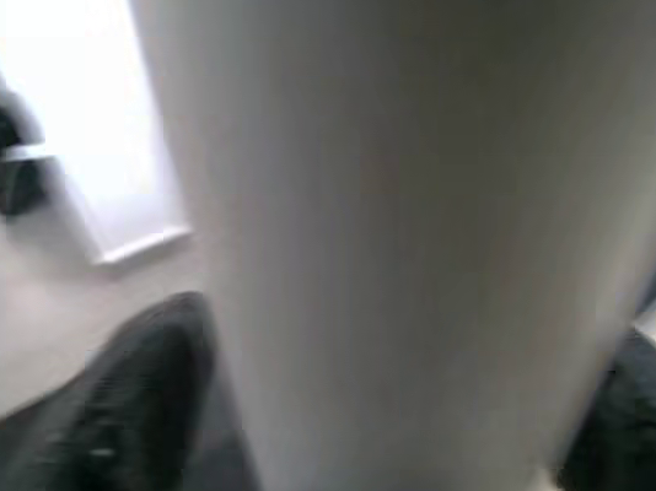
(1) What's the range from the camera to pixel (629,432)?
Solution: approx. 2.5 inches
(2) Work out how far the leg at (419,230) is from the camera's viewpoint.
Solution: approx. 1.9 inches
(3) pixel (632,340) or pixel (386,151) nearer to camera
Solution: pixel (386,151)
